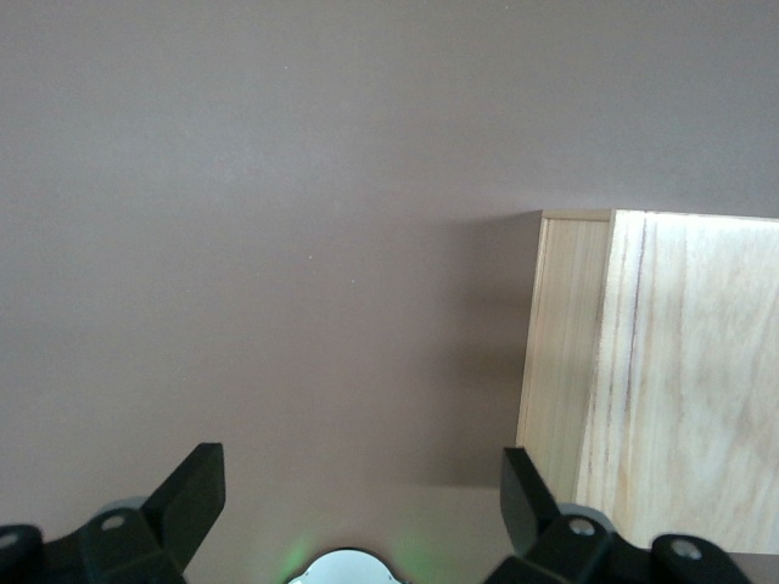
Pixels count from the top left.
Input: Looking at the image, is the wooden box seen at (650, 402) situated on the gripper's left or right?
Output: right
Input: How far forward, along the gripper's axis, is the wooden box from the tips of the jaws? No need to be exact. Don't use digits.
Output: two hundred ninety millimetres
